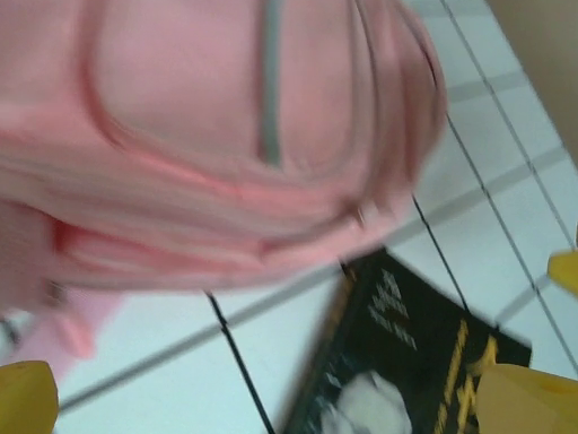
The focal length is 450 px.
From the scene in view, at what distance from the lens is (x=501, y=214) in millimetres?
434

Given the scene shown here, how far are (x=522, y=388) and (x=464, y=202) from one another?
35.0cm

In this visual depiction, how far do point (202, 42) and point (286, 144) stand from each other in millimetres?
68

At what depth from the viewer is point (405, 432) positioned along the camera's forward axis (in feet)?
0.895

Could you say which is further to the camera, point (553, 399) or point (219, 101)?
point (219, 101)

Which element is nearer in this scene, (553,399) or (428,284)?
(553,399)

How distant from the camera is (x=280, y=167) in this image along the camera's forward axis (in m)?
0.225

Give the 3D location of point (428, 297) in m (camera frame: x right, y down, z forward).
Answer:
(0.098, 0.057, 0.322)

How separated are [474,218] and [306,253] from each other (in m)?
0.233

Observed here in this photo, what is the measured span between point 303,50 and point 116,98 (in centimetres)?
12.2

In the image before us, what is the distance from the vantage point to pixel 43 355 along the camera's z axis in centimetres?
19.8

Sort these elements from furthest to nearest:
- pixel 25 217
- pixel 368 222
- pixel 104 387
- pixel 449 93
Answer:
pixel 449 93 > pixel 368 222 > pixel 104 387 > pixel 25 217

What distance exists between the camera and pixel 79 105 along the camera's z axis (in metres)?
0.184

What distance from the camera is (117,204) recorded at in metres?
0.179

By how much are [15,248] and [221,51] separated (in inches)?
5.54

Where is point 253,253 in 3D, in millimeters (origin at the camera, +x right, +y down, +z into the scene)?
(-18, 18, 219)

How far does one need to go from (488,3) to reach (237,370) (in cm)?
55.5

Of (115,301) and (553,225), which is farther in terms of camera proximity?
(553,225)

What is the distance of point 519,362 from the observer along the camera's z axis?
329mm

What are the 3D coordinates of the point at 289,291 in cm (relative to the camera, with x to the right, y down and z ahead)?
(0.0, 4.7, 28.1)

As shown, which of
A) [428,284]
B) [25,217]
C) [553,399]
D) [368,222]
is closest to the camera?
[553,399]

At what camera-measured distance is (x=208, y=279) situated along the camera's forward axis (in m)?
0.215

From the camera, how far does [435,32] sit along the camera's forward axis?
1.576ft
